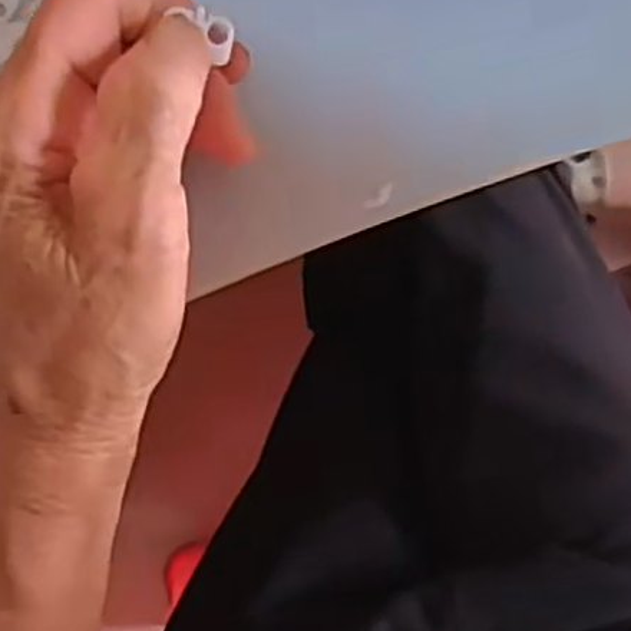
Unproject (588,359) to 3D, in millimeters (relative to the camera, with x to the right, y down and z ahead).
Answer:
(121, 20, 450)

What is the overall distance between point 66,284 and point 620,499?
28.5 centimetres

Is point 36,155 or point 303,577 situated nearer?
point 36,155

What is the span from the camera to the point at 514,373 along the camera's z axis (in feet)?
1.450

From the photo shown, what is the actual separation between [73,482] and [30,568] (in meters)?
0.027

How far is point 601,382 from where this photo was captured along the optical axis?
1.458 feet

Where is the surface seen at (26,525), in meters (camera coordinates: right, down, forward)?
(-0.073, 0.053, 0.239)

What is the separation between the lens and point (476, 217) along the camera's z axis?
45.4 centimetres

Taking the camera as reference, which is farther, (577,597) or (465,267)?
(465,267)

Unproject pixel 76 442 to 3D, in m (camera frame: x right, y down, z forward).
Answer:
(-0.058, 0.031, 0.232)

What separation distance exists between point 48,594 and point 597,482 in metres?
0.256

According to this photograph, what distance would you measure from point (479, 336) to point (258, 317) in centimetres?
30.0

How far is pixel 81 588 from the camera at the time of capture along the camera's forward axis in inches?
10.34

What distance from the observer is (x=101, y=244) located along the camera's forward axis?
8.45 inches

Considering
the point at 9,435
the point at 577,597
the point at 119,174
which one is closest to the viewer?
the point at 119,174

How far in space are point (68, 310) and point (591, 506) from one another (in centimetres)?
27.6

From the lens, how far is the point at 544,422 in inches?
17.08

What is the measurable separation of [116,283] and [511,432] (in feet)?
0.847

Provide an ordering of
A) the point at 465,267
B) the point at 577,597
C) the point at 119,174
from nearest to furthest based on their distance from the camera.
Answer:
the point at 119,174, the point at 577,597, the point at 465,267

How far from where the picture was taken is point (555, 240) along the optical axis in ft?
1.558

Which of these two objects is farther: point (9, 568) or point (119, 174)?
point (9, 568)

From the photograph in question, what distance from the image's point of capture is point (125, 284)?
0.218 m

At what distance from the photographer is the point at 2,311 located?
0.737 feet
